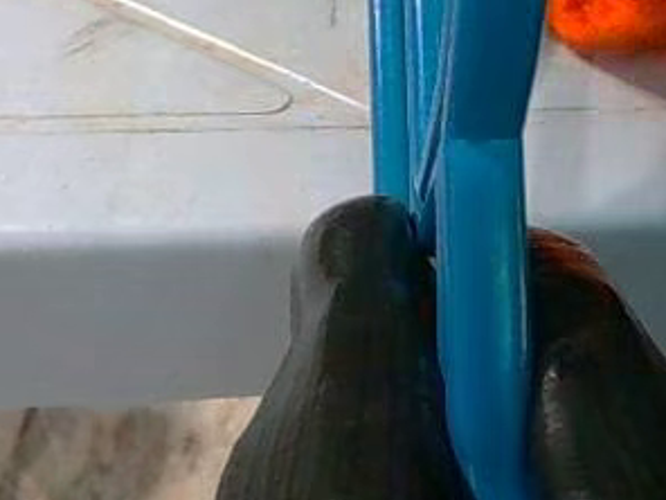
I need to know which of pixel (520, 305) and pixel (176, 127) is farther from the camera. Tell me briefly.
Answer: Looks like pixel (176, 127).
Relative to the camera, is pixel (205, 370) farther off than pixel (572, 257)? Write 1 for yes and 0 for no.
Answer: 1
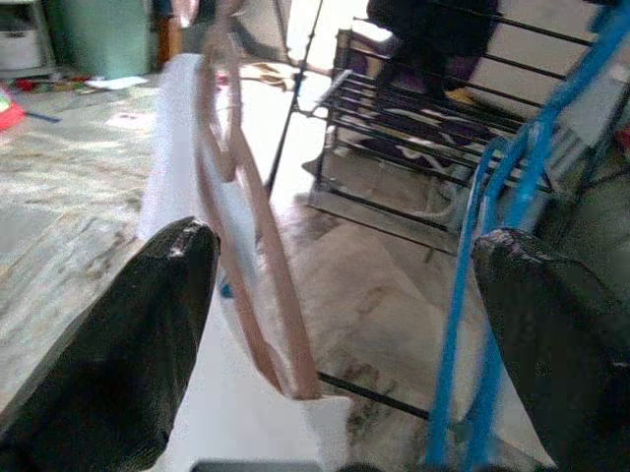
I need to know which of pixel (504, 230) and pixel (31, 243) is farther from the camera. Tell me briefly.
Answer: Looks like pixel (31, 243).
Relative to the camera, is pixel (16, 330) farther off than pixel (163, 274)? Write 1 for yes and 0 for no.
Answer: 1
